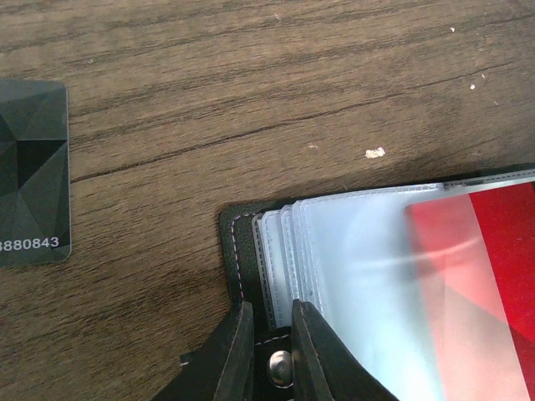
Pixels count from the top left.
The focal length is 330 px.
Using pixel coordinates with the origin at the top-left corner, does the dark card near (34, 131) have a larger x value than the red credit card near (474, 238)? no
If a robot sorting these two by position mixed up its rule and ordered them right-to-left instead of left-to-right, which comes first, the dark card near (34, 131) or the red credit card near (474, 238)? the red credit card
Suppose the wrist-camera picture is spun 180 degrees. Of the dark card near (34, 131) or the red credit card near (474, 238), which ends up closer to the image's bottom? the dark card
